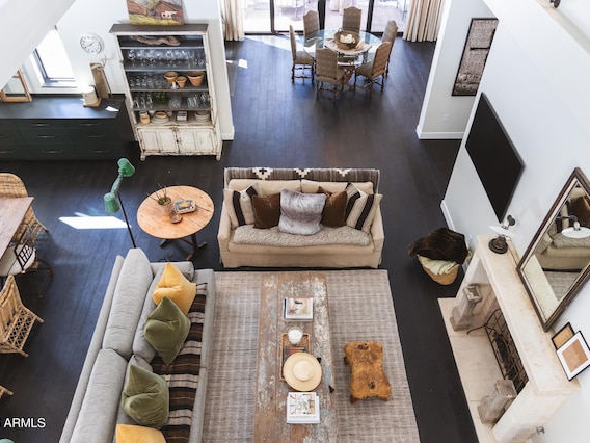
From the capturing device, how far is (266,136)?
7.83 meters

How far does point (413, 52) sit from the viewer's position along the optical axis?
33.2 feet

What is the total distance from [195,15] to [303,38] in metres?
4.01

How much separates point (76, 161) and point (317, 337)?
16.2 feet

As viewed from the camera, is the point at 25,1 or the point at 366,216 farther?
the point at 366,216

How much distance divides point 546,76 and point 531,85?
1158 millimetres

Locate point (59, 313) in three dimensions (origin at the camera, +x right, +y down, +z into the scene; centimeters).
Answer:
(-263, 103, 530)

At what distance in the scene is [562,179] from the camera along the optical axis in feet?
12.1

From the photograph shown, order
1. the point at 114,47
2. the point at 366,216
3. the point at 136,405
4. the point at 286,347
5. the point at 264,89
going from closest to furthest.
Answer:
the point at 136,405, the point at 286,347, the point at 366,216, the point at 114,47, the point at 264,89

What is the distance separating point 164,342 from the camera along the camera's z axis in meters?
4.23

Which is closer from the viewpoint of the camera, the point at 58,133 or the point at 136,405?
the point at 136,405

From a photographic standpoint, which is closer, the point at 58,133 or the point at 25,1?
the point at 25,1

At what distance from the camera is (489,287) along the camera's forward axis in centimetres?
487

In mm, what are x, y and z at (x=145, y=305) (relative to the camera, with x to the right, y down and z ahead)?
(-1449, 813, 4589)

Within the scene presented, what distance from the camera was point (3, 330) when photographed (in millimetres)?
4534

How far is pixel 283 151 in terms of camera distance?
754 cm

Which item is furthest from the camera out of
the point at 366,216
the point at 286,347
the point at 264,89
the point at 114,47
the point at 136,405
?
the point at 264,89

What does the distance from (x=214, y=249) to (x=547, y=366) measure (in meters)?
3.95

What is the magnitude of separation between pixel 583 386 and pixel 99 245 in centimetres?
539

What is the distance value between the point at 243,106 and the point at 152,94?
1966mm

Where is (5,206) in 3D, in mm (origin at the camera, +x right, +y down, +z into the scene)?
(-3321, -173, 5451)

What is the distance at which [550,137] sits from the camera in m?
3.87

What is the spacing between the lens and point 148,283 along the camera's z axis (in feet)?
15.9
